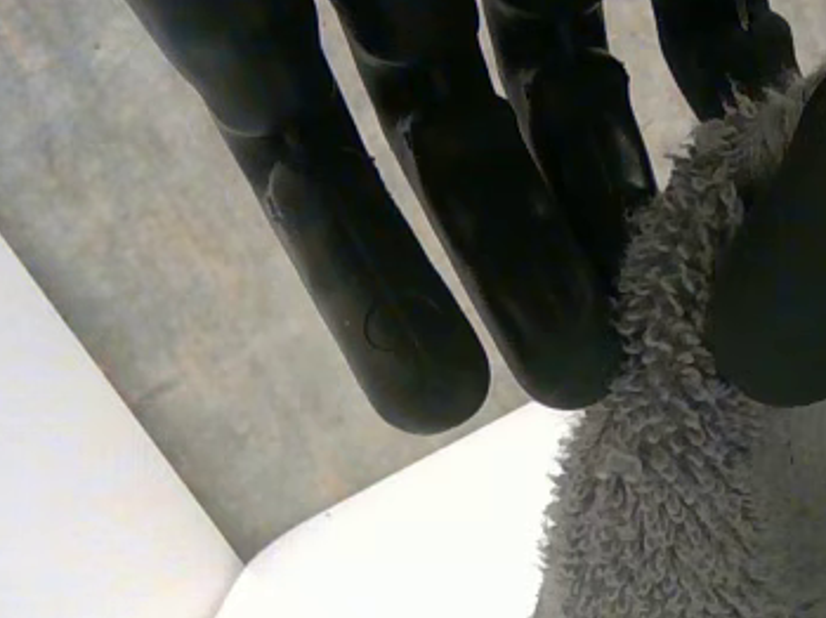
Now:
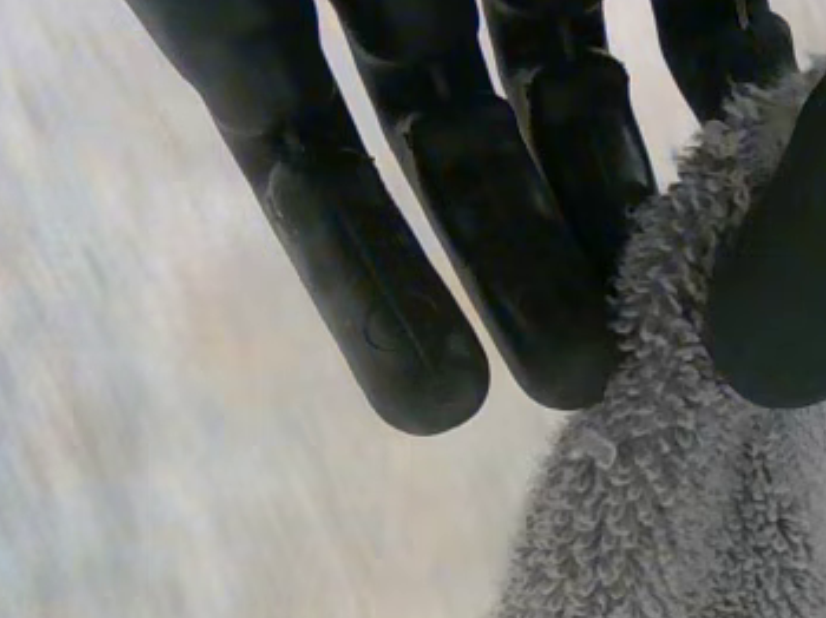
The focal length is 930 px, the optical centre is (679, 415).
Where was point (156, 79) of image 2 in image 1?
out of view
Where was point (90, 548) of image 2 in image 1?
[76, 115]
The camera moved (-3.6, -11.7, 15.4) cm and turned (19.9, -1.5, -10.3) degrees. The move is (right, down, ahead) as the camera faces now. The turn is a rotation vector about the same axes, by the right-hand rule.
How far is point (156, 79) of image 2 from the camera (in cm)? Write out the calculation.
Same point in image 1: out of view, so can't triangulate
Depth ~ 51.3 cm
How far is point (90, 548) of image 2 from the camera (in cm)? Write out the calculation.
Same point in image 1: (76, 115)
Lens distortion: too large to triangulate
Depth ~ 50.0 cm
